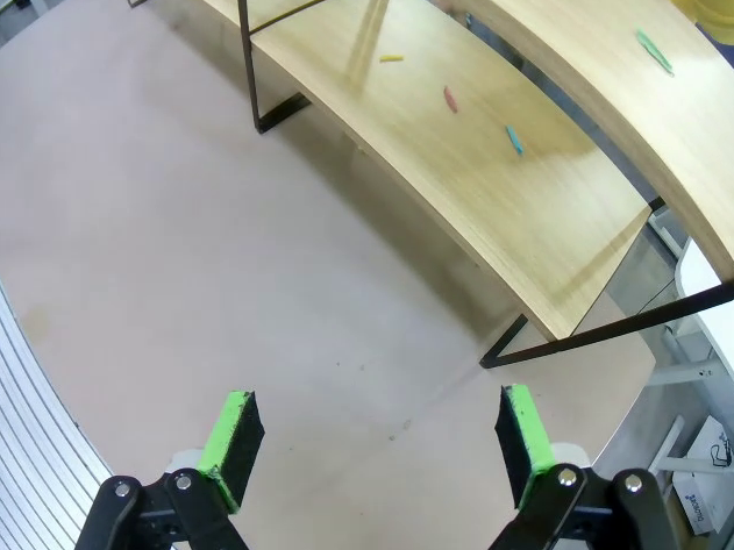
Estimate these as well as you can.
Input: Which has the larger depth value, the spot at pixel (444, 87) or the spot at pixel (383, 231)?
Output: the spot at pixel (383, 231)
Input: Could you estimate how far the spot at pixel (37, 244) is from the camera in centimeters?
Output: 42.7 cm
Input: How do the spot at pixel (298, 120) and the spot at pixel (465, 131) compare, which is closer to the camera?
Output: the spot at pixel (465, 131)
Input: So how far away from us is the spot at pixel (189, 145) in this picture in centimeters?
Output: 49.1 cm
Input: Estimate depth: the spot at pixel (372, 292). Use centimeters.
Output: 46.7 cm
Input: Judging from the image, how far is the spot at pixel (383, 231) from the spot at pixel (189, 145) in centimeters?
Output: 27.2 cm
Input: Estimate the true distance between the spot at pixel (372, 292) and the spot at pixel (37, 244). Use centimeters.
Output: 43.9 cm
